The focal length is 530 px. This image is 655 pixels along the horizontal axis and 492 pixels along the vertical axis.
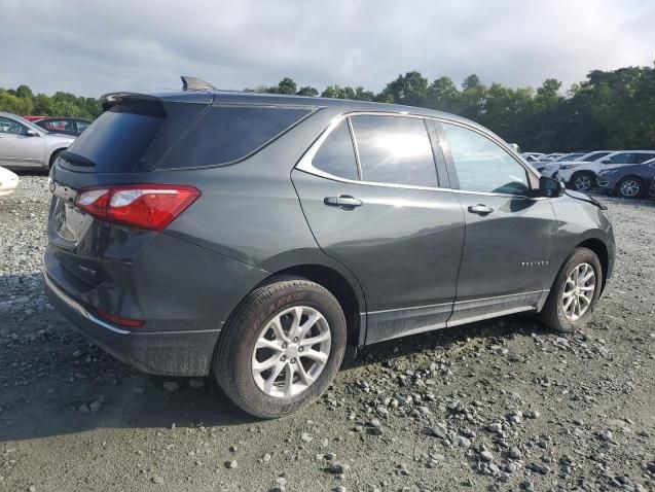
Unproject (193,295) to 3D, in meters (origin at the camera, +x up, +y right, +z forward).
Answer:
(-0.24, -0.65, 2.57)

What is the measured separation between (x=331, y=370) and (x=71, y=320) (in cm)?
145

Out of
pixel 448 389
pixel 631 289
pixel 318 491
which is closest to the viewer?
pixel 318 491

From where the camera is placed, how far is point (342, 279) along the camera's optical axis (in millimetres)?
3060

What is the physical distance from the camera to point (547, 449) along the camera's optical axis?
284cm

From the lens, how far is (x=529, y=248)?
400cm

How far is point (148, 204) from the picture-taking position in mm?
2501

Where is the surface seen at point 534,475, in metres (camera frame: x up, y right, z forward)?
(-1.14, 1.03, 2.63)

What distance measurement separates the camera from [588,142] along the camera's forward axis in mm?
53505

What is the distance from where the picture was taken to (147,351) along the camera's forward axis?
2563mm

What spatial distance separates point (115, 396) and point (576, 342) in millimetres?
3551

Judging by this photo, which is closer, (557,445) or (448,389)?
(557,445)

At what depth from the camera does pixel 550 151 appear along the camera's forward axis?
57.7 m

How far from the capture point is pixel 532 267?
407 centimetres

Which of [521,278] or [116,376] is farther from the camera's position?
[521,278]

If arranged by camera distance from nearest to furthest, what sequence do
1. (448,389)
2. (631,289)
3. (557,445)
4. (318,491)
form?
(318,491) < (557,445) < (448,389) < (631,289)

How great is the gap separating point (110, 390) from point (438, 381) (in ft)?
6.81

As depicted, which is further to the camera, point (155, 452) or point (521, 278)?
point (521, 278)

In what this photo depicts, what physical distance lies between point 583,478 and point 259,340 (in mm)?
1761

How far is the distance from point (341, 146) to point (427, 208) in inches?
27.1

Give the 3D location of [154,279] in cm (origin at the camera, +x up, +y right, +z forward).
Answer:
(-16, -81, 249)

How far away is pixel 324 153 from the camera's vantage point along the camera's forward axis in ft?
10.0

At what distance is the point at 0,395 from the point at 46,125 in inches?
598
